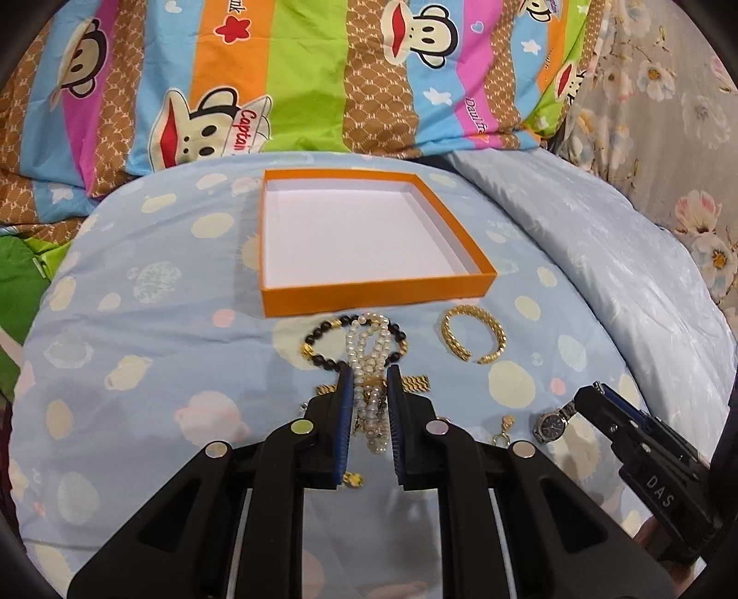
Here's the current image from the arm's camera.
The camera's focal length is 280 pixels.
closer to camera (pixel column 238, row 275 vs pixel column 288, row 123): pixel column 238, row 275
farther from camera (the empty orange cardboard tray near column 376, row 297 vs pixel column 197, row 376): empty orange cardboard tray near column 376, row 297
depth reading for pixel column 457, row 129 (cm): 51.0
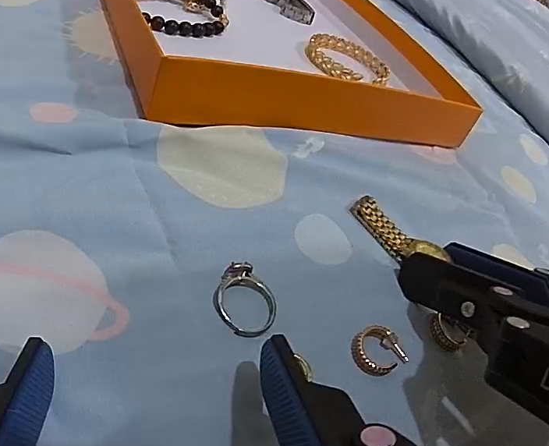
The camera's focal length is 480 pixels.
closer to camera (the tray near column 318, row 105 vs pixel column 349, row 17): tray near column 318, row 105
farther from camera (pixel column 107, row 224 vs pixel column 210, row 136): pixel column 210, row 136
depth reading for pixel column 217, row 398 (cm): 12.6
